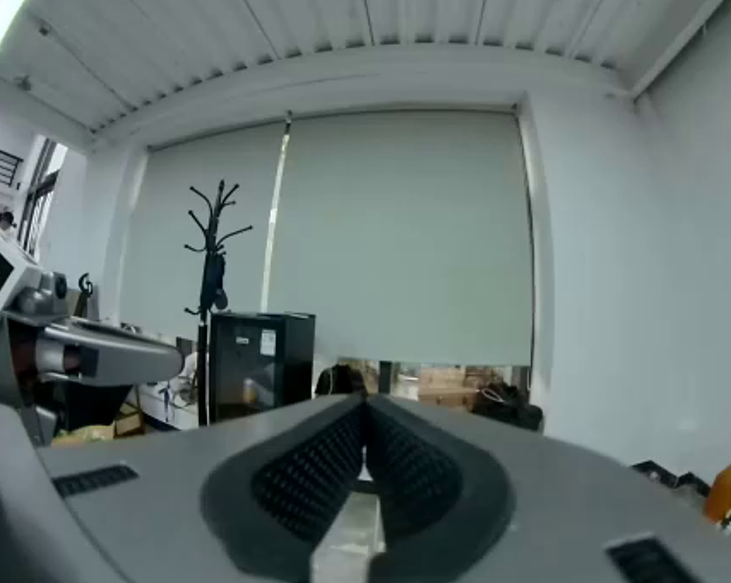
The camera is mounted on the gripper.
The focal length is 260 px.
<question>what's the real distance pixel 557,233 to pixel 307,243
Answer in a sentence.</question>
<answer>Between pixel 557,233 and pixel 307,243, the distance is 5.2 feet.</answer>
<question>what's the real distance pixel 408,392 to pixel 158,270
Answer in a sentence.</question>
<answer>Between pixel 408,392 and pixel 158,270, the distance is 7.6 feet.</answer>
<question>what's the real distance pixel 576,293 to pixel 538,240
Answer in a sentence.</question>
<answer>Between pixel 576,293 and pixel 538,240, the distance is 1.3 feet.</answer>
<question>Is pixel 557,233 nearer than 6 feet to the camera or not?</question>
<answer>yep</answer>
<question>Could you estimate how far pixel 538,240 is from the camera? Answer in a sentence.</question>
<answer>As far as I can tell, pixel 538,240 is 4.7 feet from the camera.</answer>
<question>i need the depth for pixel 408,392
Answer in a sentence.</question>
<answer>Looking through the camera, pixel 408,392 is about 5.6 feet away.</answer>
